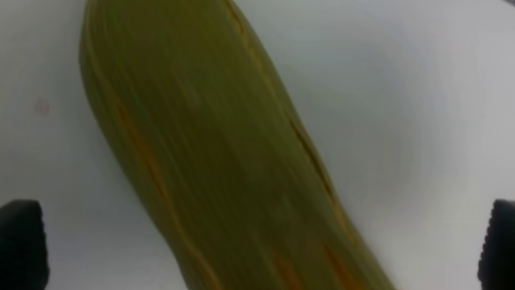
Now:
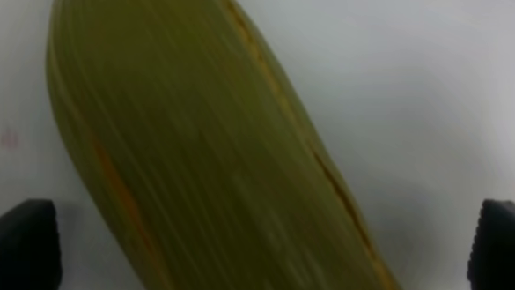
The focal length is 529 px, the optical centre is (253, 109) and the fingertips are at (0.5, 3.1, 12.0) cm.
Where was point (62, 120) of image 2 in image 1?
[94, 92]
